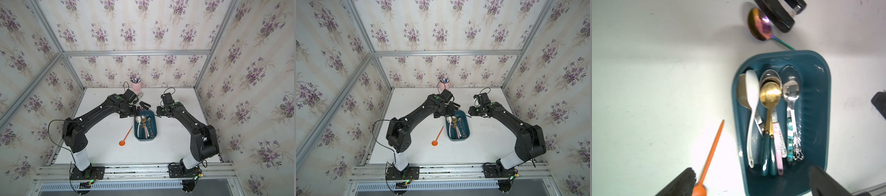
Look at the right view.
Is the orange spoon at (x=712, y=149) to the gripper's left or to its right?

left

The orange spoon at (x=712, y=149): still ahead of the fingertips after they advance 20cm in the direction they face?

nope

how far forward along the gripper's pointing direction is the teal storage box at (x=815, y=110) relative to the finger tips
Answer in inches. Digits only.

6

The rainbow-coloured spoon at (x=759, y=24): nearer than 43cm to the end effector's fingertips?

yep

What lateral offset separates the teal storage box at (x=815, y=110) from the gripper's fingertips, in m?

right 0.12

